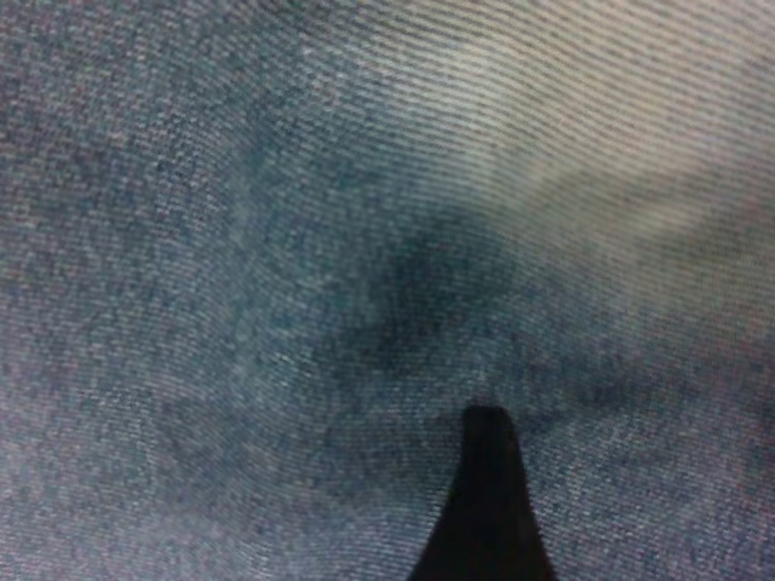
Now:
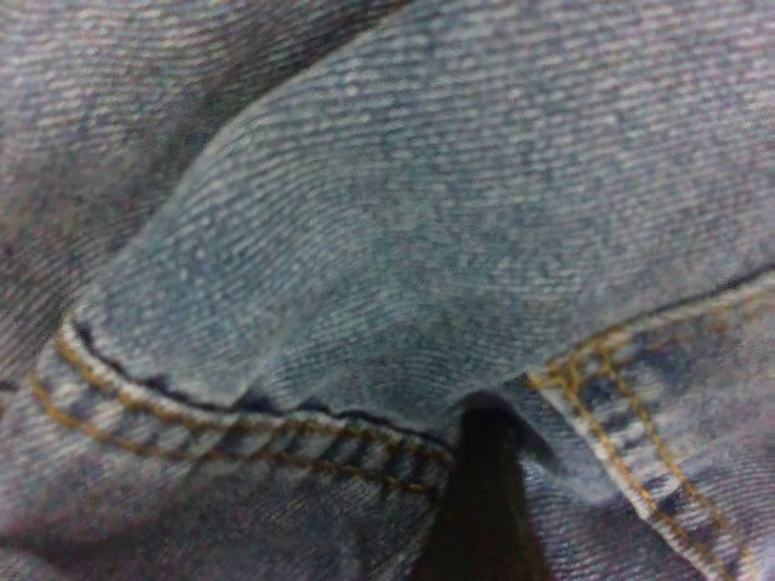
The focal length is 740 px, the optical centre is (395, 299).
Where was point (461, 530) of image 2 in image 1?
on the gripper
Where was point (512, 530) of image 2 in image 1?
on the gripper
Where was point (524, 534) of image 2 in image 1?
on the gripper
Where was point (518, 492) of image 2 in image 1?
on the gripper
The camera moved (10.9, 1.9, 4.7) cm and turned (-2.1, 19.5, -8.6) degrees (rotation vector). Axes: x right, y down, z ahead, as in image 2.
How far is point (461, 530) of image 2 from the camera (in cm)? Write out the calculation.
Same point in image 1: it moves with the camera, so can't triangulate
Estimated depth ≈ 8.8 cm
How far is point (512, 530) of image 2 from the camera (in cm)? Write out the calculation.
Same point in image 1: it moves with the camera, so can't triangulate
Estimated depth ≈ 8.8 cm
